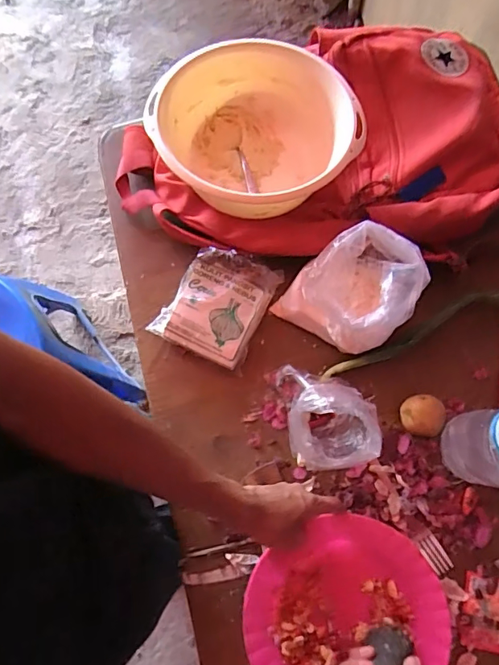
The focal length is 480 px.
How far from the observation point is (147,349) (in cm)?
65.9

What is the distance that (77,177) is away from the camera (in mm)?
1551

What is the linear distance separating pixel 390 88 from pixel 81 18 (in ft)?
5.14

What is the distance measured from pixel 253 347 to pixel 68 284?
3.354 feet

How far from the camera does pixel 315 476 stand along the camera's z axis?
607mm

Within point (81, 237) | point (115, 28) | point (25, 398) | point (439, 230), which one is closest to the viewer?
point (25, 398)

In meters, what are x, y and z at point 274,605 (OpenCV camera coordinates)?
(0.028, 0.310, 0.550)

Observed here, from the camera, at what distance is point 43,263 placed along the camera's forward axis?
1.52 m

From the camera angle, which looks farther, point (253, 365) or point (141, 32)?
point (141, 32)

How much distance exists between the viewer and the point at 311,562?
56.5 cm

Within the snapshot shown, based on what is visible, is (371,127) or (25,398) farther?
(371,127)

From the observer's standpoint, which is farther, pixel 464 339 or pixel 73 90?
pixel 73 90

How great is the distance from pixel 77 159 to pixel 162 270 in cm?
109.1

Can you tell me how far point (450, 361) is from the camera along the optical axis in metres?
0.64

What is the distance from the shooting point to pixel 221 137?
680 millimetres

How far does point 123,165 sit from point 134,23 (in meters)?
1.36

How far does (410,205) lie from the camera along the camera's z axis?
61.8 centimetres

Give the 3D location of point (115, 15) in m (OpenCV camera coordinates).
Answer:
(-0.475, -1.124, 1.717)

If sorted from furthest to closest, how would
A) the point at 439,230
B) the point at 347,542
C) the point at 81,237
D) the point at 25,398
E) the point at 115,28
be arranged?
the point at 115,28 → the point at 81,237 → the point at 439,230 → the point at 347,542 → the point at 25,398

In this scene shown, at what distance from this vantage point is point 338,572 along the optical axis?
0.56m

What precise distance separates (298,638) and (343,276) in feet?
1.36

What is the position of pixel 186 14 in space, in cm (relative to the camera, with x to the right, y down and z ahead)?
(-22.4, -112.3, 171.2)

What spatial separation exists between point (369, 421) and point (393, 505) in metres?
0.13
